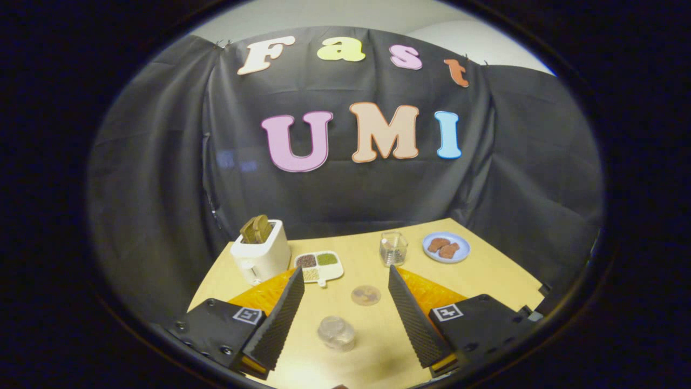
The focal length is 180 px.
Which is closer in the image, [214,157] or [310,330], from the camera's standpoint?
[310,330]

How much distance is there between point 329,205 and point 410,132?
0.564 meters

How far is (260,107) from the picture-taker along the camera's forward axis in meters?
0.607

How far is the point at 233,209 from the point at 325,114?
0.665m

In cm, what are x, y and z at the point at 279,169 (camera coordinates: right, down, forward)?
(-31.2, -15.8, 72.6)

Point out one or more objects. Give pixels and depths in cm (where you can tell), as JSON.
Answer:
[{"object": "light wooden table", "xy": [486, 275], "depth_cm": 41.7}, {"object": "clear bottle", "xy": [337, 333]}, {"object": "round coaster", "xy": [366, 295], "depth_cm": 42.1}, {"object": "clear cup", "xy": [393, 248]}, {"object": "white toaster", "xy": [261, 253], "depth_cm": 37.9}, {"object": "blue plate", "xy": [446, 246], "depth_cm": 58.3}]

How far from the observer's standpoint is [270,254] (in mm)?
403

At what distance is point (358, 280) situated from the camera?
482 mm

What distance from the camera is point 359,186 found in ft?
2.675

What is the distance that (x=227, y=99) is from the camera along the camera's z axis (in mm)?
551

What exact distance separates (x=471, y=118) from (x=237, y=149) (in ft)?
4.312

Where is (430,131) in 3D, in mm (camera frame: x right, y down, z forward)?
(419, -418, 792)

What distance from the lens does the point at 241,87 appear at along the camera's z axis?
543 millimetres

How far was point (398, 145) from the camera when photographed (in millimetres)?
781

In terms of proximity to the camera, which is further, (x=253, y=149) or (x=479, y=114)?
(x=479, y=114)

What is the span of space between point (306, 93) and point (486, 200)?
4.222 ft

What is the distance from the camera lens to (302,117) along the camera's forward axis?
660 millimetres
